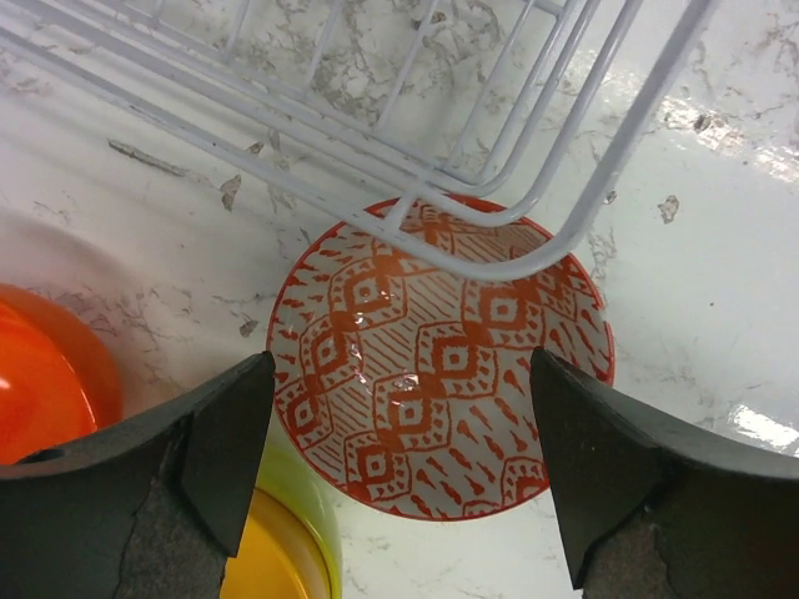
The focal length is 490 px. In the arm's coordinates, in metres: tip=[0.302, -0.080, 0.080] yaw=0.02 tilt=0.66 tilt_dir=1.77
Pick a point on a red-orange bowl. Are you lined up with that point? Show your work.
Red-orange bowl: pixel (79, 367)
Spot straight below the gripper: (420, 315)
Gap right in the image ~ -0.123 m
Gap up in the image ~ -0.014 m
Image right, in the arm's axes = (cos(yaw), sin(yaw)) = (cos(0.02), sin(0.02)) = (1.000, 0.020)
Image up, in the arm's axes = (-sin(yaw), cos(yaw)) = (-0.020, 1.000)
Move = gap right * image right + gap up * image up = -0.123 * (1.000, 0.020) + (-0.014) * (-0.020, 1.000) = (-0.123, -0.016) m
Target = tip + move = (0.302, -0.080) + (-0.123, -0.016) = (0.179, -0.096) m
Distance to move = sqrt((-0.123)**2 + (-0.016)**2) = 0.124 m
Lined up (within 0.02 m)? 0.124 >= 0.02, so no
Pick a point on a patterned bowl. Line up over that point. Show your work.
Patterned bowl: pixel (403, 399)
Spot straight below the gripper: (420, 315)
Gap right in the image ~ -0.007 m
Gap up in the image ~ -0.036 m
Image right, in the arm's axes = (cos(yaw), sin(yaw)) = (cos(0.02), sin(0.02)) = (1.000, 0.020)
Image up, in the arm's axes = (-sin(yaw), cos(yaw)) = (-0.020, 1.000)
Move = gap right * image right + gap up * image up = -0.007 * (1.000, 0.020) + (-0.036) * (-0.020, 1.000) = (-0.006, -0.036) m
Target = tip + move = (0.302, -0.080) + (-0.006, -0.036) = (0.296, -0.116) m
Distance to move = sqrt((-0.006)**2 + (-0.036)**2) = 0.036 m
Lined up to begin with (within 0.02 m)? 0.036 >= 0.02, so no
